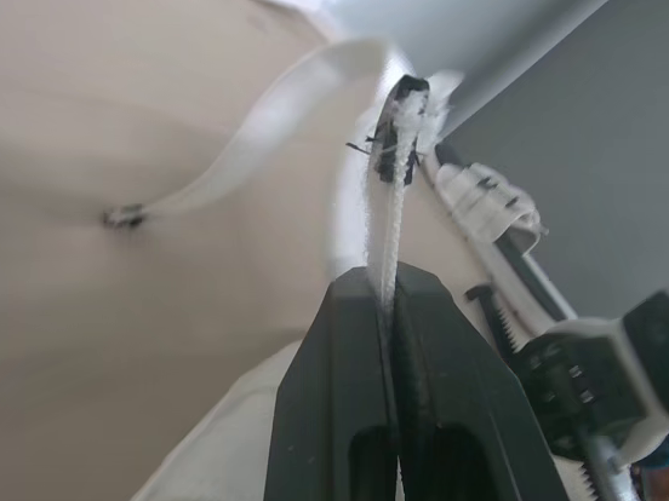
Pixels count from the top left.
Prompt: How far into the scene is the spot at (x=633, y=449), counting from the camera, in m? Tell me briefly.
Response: From where the picture was taken, the spot at (x=633, y=449) is about 0.195 m away.

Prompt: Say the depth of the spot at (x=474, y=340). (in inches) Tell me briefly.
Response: In camera coordinates, the spot at (x=474, y=340) has a depth of 2.7 in.

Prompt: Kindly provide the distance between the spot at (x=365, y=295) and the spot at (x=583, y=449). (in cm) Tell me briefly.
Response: Measured in 3D, the distance from the spot at (x=365, y=295) to the spot at (x=583, y=449) is 16.3 cm.

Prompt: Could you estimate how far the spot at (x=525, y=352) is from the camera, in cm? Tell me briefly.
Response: Seen from the camera, the spot at (x=525, y=352) lies at a depth of 22.0 cm.

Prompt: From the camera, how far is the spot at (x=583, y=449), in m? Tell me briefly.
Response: The range from the camera to the spot at (x=583, y=449) is 0.187 m.

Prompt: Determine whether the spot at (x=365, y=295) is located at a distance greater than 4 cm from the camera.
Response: Yes.

